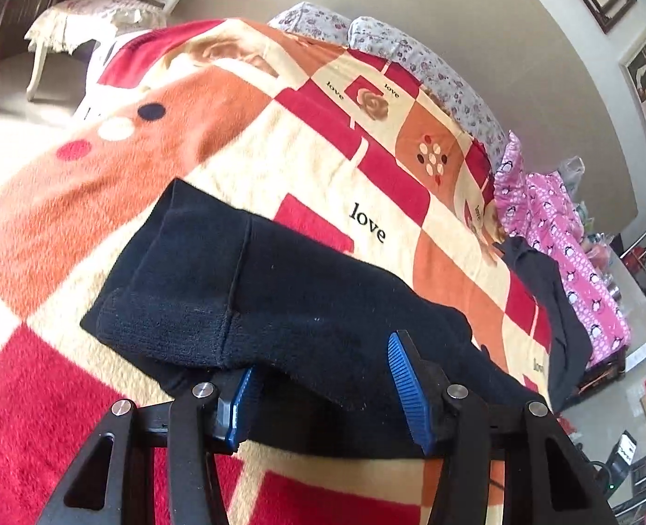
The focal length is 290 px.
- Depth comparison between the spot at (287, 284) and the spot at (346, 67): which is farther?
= spot at (346, 67)
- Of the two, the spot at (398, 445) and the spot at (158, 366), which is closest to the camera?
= spot at (158, 366)
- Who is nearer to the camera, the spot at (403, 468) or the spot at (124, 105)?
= spot at (403, 468)
